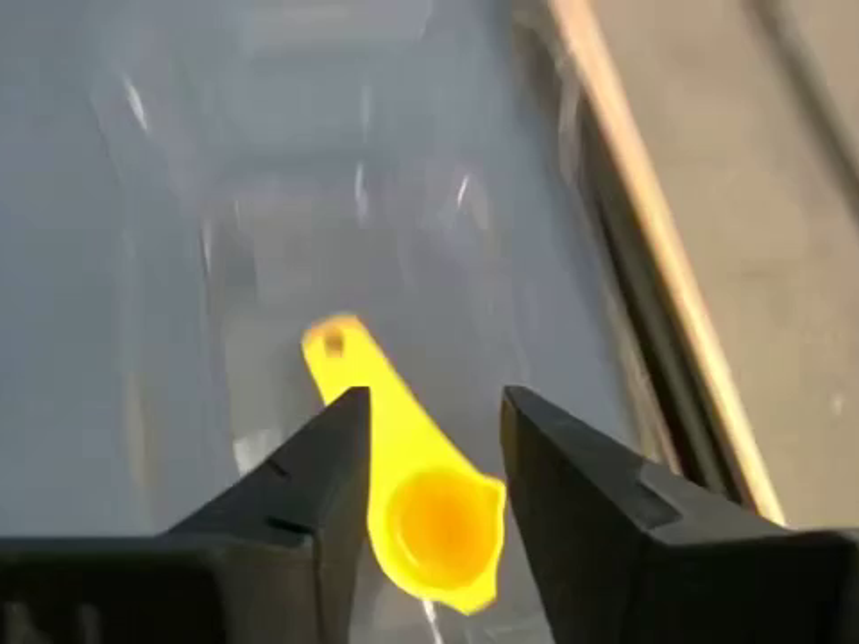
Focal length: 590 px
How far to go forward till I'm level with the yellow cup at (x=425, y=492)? The yellow cup at (x=425, y=492): 4.2 inches.
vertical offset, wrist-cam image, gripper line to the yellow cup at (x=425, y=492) About 3.8 inches down.
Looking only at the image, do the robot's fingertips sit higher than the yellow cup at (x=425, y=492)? Yes.
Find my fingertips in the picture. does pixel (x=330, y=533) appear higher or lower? Pixel (x=330, y=533) is lower in the picture.
